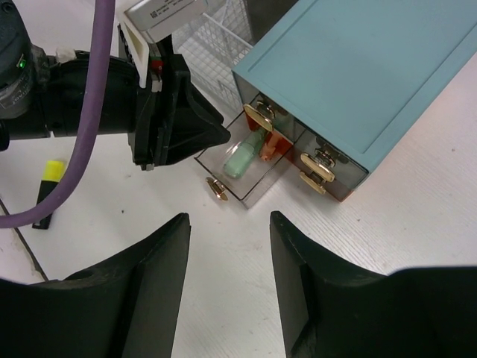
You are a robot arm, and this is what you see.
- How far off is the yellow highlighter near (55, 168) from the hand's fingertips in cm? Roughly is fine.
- 41 cm.
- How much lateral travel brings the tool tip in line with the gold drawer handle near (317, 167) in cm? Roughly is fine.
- Right 8 cm.
